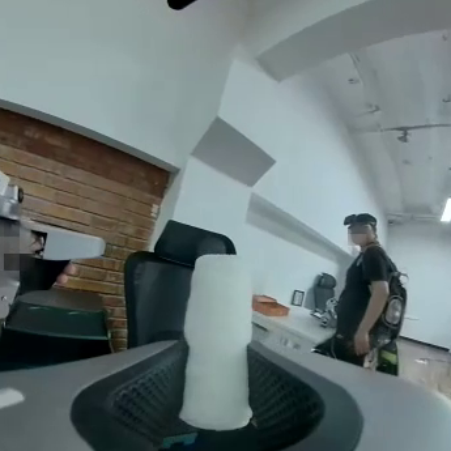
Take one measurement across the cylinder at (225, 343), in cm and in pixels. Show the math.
Physical size ≈ 3.5 cm
Opposite edges: (186, 343), (249, 343)
Size in pixels = 249 − 186 = 63 px
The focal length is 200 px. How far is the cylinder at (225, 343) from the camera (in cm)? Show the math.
Distance = focal length × physical size / size in pixels = 200 × 3.5 / 63 = 11.1 cm
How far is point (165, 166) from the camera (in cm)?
88.0
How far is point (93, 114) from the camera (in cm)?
61.2
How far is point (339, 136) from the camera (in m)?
1.902
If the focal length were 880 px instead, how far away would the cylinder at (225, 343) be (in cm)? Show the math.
Distance = focal length × physical size / size in pixels = 880 × 3.5 / 63 = 48.9 cm
